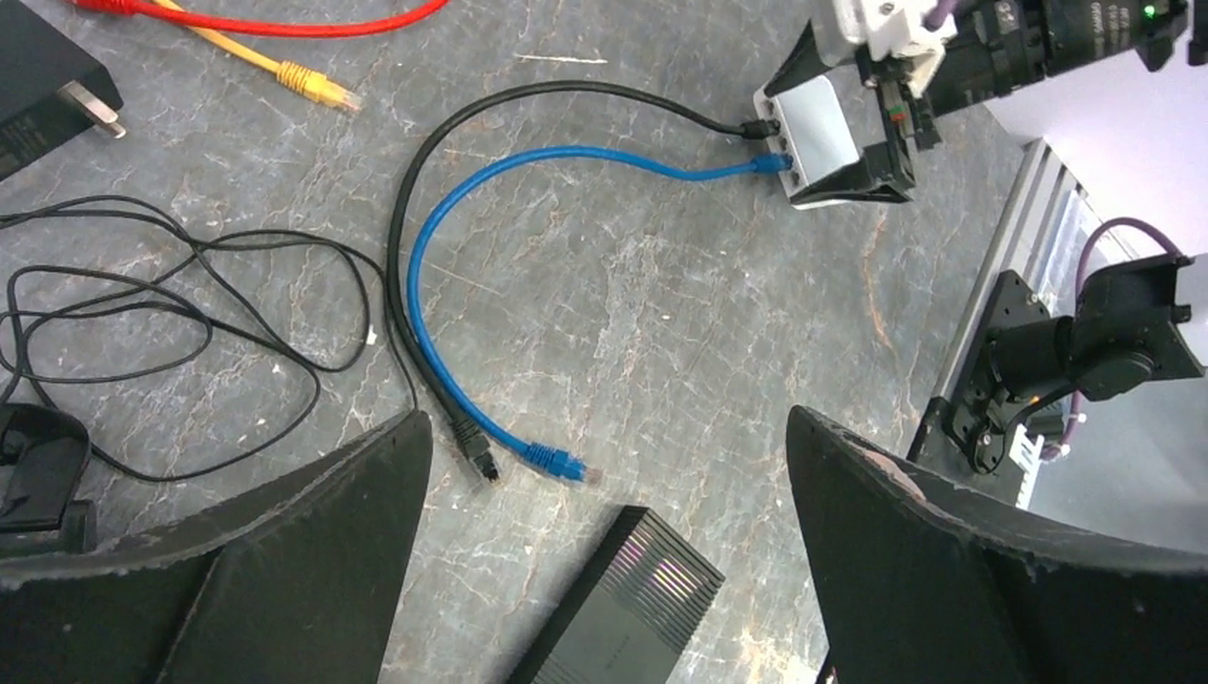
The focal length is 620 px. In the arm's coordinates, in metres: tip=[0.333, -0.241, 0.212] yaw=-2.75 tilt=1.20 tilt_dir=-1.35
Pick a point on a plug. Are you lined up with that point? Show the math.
Plug: at (60, 99)
Where the gripper would land if lowered vertically: (458, 476)
Offset right in the picture ~ -0.185 m
Offset up in the picture ~ 0.153 m
Picture right, in the arm's axes = (cos(yaw), sin(yaw)) = (cos(-2.75), sin(-2.75)) = (-0.924, -0.382)
Picture up, in the arm's axes = (-sin(yaw), cos(yaw)) = (0.382, -0.924)
Move = offset right * picture right + offset up * picture up = -0.185 * (-0.924, -0.382) + 0.153 * (0.382, -0.924) = (0.229, -0.071) m
Goal = tip + move = (0.333, -0.241) + (0.229, -0.071) = (0.562, -0.312) m
Length of the move = sqrt(0.229**2 + (-0.071)**2) = 0.240 m
Lined up (within 0.02 m)? 0.240 >= 0.02, so no
